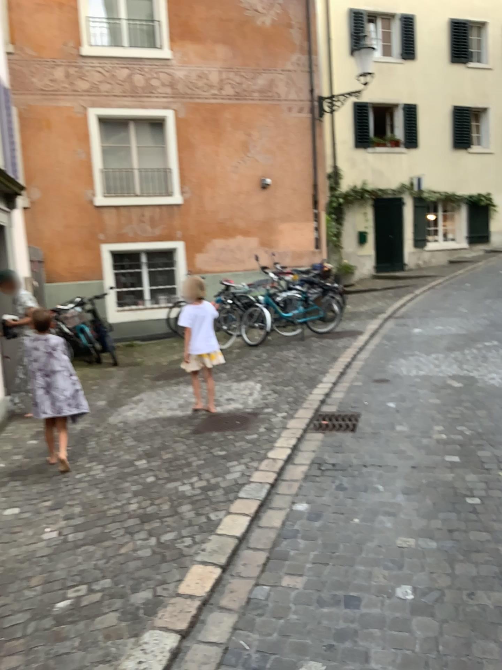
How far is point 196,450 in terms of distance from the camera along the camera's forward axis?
14.0 ft

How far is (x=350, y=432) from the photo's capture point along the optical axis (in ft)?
14.4

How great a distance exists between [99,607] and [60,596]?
0.81 feet

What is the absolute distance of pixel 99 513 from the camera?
3381 millimetres

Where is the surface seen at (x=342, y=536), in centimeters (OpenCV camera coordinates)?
(46, 104, 288)

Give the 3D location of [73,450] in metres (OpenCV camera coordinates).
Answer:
(-1.50, 0.98, 4.70)

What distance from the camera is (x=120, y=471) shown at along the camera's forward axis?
4055 millimetres

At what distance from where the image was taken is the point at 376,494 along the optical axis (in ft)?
10.8

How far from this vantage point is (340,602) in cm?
238

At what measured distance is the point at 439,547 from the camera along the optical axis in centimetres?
271

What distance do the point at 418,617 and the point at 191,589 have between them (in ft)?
3.15

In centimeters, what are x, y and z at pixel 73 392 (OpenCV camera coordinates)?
(-141, 47, 443)

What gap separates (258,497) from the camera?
11.0 feet

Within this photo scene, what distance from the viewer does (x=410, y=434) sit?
420 cm

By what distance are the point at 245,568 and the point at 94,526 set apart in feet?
3.37

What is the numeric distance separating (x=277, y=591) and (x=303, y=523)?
598mm
